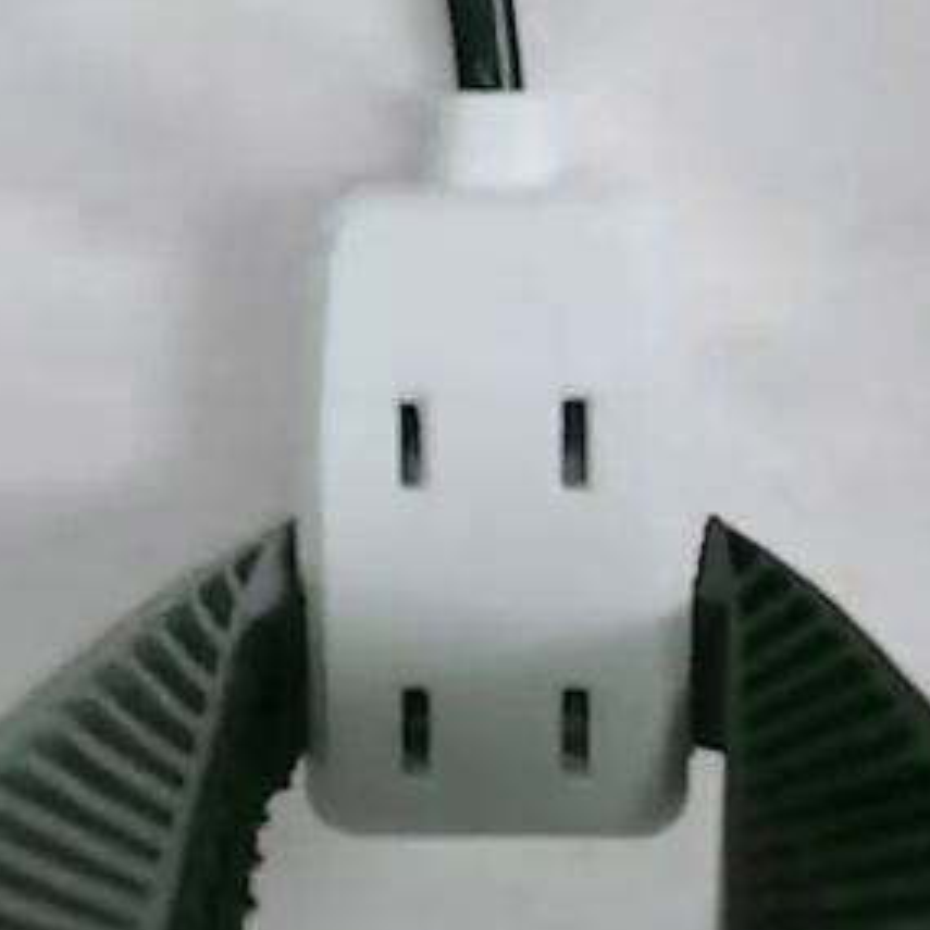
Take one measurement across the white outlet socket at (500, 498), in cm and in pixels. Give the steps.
Actual size ~ 4.9 cm
Opposite edges: (500, 187), (500, 833)
Apparent size = 833 - 187 = 646 px
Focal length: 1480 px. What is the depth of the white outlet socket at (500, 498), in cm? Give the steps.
Depth = focal length * actual size / apparent size = 1480 * 4.9 / 646 = 11.2 cm
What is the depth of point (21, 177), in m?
0.113
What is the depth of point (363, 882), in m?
0.143
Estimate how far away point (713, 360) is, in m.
0.118
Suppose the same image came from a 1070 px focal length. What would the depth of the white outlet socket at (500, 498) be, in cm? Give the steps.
Depth = focal length * actual size / apparent size = 1070 * 4.9 / 646 = 8.1 cm
